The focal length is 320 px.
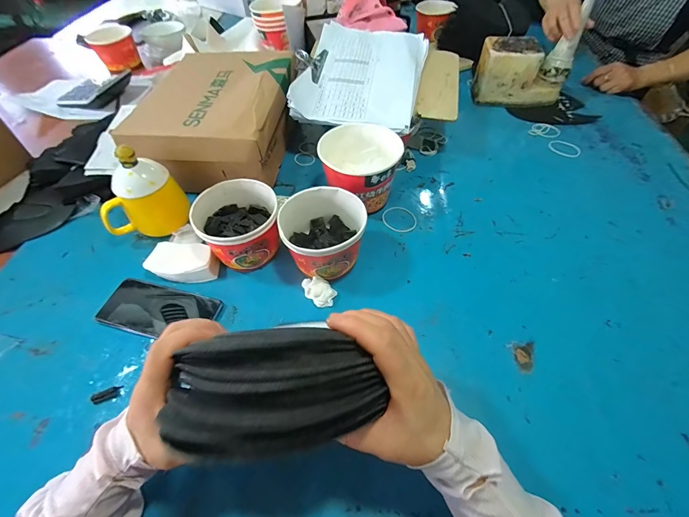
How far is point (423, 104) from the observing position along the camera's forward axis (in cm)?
60.3

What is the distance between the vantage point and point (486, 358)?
40.1cm

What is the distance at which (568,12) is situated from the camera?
2.223 ft

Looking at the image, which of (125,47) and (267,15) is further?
(125,47)

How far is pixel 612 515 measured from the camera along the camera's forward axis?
0.31 m

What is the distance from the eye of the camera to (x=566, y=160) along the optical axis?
653 mm

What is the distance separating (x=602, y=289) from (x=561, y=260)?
6.5cm

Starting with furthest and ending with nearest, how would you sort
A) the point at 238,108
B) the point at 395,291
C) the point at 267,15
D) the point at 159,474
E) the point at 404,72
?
1. the point at 267,15
2. the point at 404,72
3. the point at 238,108
4. the point at 395,291
5. the point at 159,474

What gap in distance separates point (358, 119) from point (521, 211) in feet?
1.09

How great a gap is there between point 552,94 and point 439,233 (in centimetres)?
54.5

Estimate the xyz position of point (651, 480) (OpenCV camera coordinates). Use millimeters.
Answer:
(315, 227, 324)

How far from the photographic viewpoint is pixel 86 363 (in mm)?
411

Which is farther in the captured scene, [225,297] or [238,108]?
[238,108]

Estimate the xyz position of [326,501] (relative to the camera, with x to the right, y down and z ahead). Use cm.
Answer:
(-1.7, 24.2, 31.6)

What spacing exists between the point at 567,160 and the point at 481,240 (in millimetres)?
321

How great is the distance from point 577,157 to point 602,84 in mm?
341

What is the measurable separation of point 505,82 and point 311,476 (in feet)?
2.83

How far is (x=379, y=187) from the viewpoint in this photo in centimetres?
50.3

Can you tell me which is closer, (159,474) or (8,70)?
(159,474)

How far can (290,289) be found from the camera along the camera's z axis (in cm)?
46.5

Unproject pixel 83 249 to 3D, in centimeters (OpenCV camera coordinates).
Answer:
(-43.3, -1.4, 52.7)

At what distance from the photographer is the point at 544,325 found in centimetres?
42.4

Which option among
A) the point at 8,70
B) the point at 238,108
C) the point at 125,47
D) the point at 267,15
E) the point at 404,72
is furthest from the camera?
the point at 8,70
